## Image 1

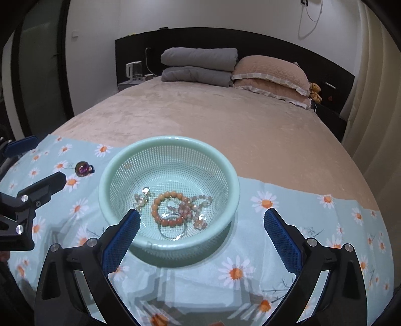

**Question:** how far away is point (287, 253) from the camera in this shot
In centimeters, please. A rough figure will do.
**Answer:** 7 cm.

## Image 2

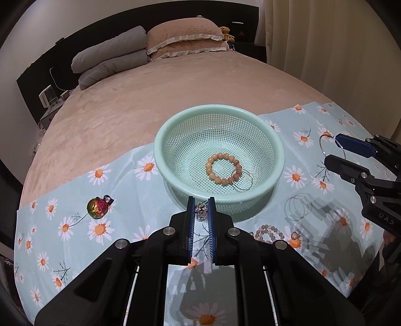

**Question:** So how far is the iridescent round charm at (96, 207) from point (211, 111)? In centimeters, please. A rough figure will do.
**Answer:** 29 cm.

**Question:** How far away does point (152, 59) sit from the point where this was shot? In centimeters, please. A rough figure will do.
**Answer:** 99 cm.

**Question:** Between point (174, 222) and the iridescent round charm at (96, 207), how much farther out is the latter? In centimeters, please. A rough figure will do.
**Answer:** 15 cm.

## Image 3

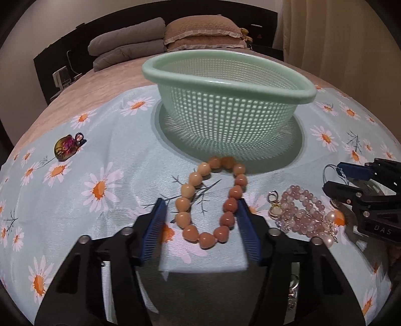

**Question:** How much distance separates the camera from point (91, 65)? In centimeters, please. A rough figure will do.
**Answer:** 105 cm.

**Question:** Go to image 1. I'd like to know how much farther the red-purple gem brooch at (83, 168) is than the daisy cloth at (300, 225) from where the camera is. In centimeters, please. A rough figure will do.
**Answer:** 7 cm.

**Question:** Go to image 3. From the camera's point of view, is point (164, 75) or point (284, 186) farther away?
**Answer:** Point (284, 186).

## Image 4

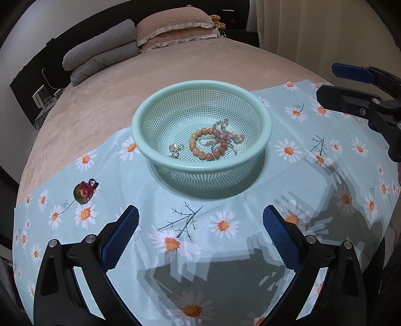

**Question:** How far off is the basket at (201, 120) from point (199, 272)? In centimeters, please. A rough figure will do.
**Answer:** 27 cm.

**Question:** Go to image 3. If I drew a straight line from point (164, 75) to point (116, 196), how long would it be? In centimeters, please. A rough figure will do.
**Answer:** 11 cm.

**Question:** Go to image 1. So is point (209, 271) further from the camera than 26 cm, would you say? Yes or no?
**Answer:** No.

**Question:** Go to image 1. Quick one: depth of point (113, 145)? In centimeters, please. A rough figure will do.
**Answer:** 38 cm.

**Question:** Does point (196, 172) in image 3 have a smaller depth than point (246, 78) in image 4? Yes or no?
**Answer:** Yes.

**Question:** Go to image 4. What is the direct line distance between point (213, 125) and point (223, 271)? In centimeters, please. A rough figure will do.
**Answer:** 25 cm.

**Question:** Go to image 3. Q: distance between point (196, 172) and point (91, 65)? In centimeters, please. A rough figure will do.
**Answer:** 177 cm.

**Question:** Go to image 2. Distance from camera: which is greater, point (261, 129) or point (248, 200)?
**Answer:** Point (261, 129).

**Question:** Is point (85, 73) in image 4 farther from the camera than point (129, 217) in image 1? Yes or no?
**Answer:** Yes.

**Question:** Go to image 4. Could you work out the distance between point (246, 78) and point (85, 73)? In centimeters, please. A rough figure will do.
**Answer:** 114 cm.

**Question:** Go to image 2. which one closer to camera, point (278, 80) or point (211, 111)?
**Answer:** Point (211, 111).

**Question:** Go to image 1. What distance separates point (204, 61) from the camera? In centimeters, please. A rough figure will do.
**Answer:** 100 cm.

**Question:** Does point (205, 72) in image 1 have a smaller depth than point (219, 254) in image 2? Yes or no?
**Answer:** No.

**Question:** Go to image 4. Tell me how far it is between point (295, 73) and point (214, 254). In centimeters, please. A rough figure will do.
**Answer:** 68 cm.

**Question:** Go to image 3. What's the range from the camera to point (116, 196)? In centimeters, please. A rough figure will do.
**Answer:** 12 cm.

